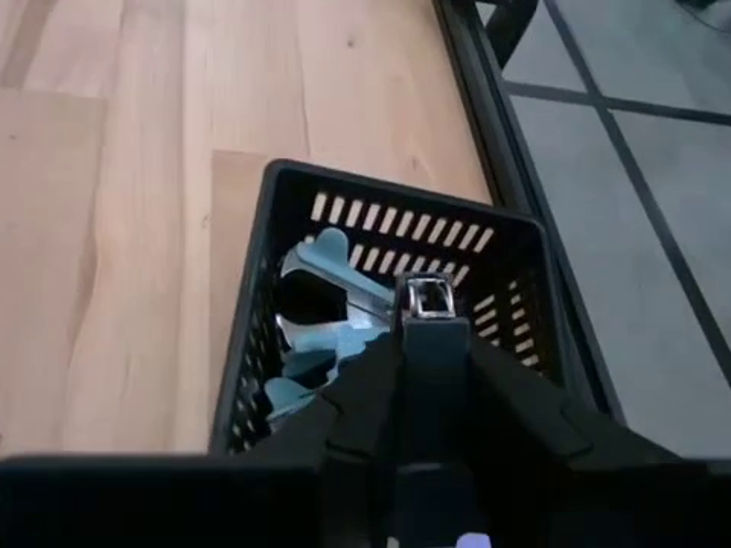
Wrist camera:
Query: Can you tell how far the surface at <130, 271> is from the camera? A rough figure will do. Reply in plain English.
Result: Measured from the camera, the surface at <130, 271> is 0.20 m away.
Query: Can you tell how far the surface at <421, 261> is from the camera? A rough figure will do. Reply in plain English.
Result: Measured from the camera, the surface at <421, 261> is 0.22 m away.
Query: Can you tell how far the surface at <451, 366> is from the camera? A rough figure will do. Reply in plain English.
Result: Measured from the camera, the surface at <451, 366> is 0.09 m away.
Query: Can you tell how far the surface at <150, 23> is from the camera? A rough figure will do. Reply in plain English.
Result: Measured from the camera, the surface at <150, 23> is 0.27 m away.
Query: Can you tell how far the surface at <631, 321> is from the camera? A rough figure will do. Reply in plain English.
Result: Measured from the camera, the surface at <631, 321> is 1.35 m away.
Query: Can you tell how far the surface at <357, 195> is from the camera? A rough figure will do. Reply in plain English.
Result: Measured from the camera, the surface at <357, 195> is 0.19 m away.
